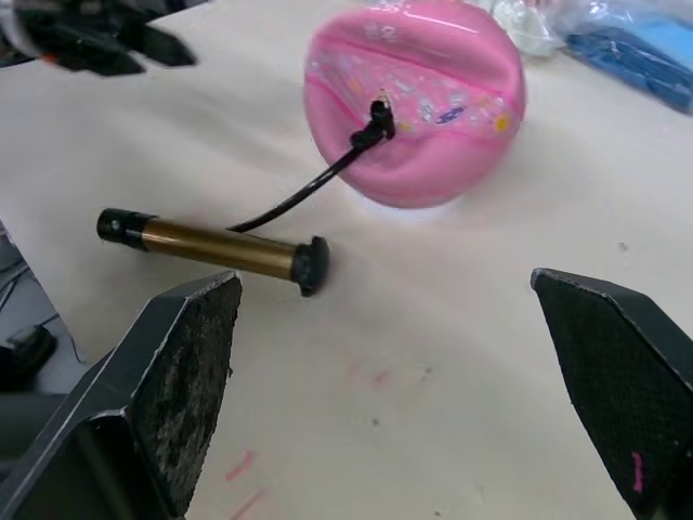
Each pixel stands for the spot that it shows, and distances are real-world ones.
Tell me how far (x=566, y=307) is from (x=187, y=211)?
35.0 centimetres

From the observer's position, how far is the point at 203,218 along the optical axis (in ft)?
1.221

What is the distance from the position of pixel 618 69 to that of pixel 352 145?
1.319ft

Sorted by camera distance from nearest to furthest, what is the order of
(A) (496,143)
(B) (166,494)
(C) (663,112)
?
(B) (166,494), (A) (496,143), (C) (663,112)

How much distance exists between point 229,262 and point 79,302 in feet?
0.389

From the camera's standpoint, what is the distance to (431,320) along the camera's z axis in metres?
0.297

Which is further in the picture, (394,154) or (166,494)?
(394,154)

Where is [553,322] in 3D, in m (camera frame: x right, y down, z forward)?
(0.047, 0.016, 0.094)

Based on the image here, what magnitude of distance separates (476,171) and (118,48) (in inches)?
10.91

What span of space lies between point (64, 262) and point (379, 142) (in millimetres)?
275

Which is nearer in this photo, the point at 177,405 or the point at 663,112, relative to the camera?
the point at 177,405

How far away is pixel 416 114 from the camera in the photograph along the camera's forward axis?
1.089 ft

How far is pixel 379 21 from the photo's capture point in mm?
312

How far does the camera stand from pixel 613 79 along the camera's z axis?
0.512 meters

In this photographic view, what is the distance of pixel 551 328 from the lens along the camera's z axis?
0.312ft

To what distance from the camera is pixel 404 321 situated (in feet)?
0.976

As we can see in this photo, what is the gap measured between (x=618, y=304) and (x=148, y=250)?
1.100 ft

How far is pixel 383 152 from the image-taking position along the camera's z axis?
318 millimetres

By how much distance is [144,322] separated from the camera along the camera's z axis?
6.8 cm

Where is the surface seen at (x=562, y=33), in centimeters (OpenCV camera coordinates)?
(27.0, -27.0, 51.5)

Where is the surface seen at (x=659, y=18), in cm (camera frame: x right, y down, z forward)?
(37.3, -27.4, 49.1)

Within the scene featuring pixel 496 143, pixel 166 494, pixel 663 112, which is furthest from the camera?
pixel 663 112
